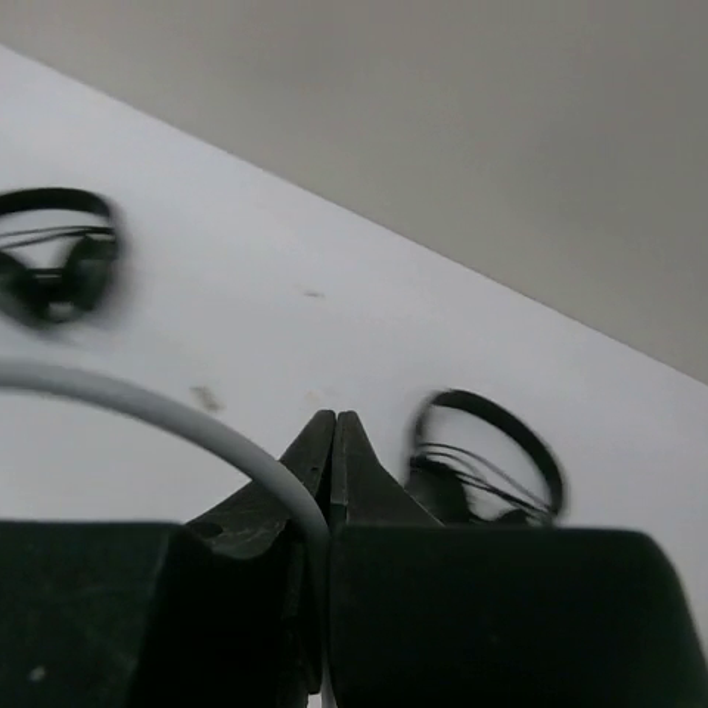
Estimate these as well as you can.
**Does the small headset at pixel [39, 298] appear on the left or right relative to the tool tip?
1: right
2: left**
2

**Quick one: is the padded earcup at pixel [90, 257] leftward of the tool tip?
1: No
2: Yes**
2

**Forward distance along the gripper's pointing direction, fingertips to the padded earcup at pixel [90, 257]?
1: 553 millimetres
2: 298 millimetres
3: 1903 millimetres
4: 1026 millimetres**
2

**By how much should the gripper move forward to bring its tips level with the small headset at pixel [39, 298]?
1: 421 millimetres
2: 263 millimetres
3: 1079 millimetres
4: 674 millimetres**
2

